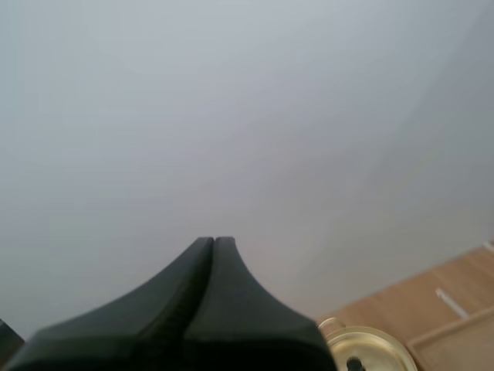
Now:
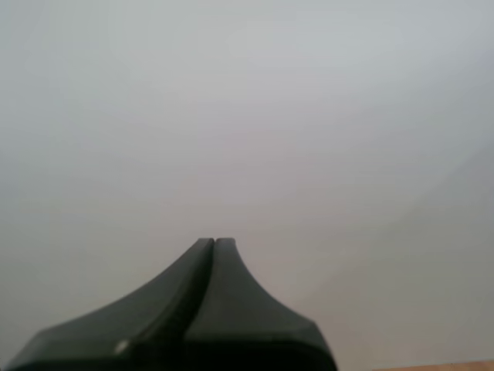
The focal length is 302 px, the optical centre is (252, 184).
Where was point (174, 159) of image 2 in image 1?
[155, 194]
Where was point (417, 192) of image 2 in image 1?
[383, 143]
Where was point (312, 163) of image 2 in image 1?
[283, 151]
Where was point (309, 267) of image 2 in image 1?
[306, 236]
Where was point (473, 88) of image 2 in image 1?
[413, 27]
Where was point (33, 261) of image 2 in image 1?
[69, 318]
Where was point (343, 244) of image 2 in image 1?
[330, 208]
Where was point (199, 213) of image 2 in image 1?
[196, 230]
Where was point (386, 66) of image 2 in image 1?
[325, 34]
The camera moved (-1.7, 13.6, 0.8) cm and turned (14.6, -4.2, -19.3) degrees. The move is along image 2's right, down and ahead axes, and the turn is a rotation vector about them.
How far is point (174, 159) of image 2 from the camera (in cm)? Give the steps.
Match in image 1: (155, 194)
Lens distortion: small
With the camera's turn undone = (155, 194) rotated by (-14.6, 4.2, 19.3) degrees = (166, 241)
Parallax in y = 241 - 159 = 82 px
Pixels from centre = 241 - 184 = 57 px
Depth = (focal length * move down - pixels from centre * move ahead) / parallax = (302 * 13.6 - 57 * 0.8) / 82 = (4107.2 - 45.6) / 82 = 4061.6 / 82 = 49.5 cm
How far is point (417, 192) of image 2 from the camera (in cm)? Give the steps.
Match in image 1: (383, 143)
Lens distortion: small
With the camera's turn undone = (383, 143) rotated by (-14.6, 4.2, 19.3) degrees = (406, 271)
Parallax in y = 271 - 192 = 79 px
Pixels from centre = 271 - 184 = 87 px
Depth = (focal length * move down - pixels from centre * move ahead) / parallax = (302 * 13.6 - 87 * 0.8) / 79 = (4107.2 - 69.6) / 79 = 4037.6 / 79 = 51.1 cm
